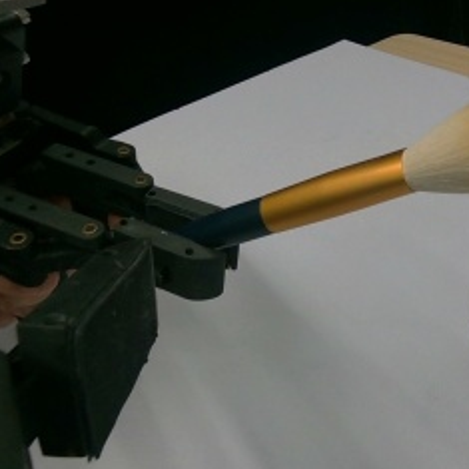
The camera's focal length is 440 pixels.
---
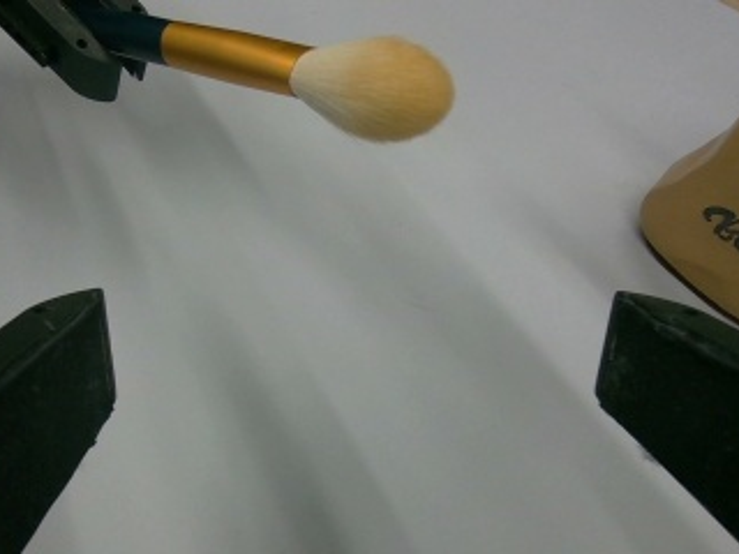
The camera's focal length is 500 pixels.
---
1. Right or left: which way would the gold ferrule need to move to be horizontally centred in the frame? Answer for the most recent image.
Right
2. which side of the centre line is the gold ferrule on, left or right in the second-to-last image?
Right
